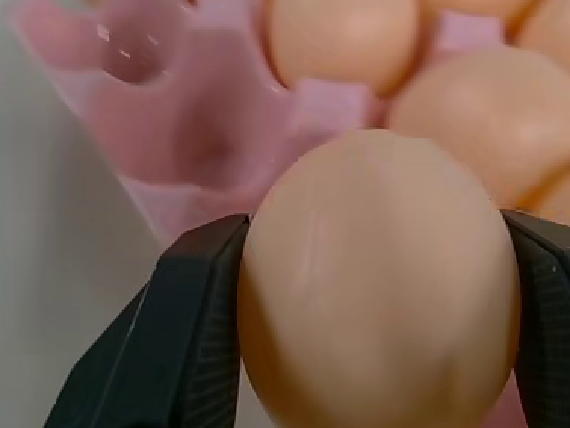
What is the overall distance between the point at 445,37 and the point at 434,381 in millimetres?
106

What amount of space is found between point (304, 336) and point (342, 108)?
2.93 inches

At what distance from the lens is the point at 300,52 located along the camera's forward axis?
144mm

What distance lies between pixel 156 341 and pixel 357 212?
2.9cm

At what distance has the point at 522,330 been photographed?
8.3cm

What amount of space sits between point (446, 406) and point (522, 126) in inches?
2.71

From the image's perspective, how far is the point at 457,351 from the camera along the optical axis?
74 millimetres

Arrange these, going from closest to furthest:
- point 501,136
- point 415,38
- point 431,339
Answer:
point 431,339 < point 501,136 < point 415,38

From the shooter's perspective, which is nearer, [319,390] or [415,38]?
[319,390]

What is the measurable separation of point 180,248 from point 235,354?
0.016m

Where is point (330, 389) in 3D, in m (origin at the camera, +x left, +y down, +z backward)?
(-0.006, 0.022, -0.076)

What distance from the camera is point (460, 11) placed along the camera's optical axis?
0.518ft

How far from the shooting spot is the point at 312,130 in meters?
0.136

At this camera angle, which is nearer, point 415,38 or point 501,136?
point 501,136

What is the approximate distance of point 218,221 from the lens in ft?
0.308

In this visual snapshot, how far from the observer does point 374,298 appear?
0.243 ft

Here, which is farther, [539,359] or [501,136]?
[501,136]

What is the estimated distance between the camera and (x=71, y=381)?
6.7cm

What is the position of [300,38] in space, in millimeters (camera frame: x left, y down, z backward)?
(-4, -43, -144)

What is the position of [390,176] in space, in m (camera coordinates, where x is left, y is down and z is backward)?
(-0.015, -0.005, -0.081)

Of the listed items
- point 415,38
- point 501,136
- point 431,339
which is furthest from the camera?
point 415,38

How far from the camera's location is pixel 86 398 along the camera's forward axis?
2.53 inches
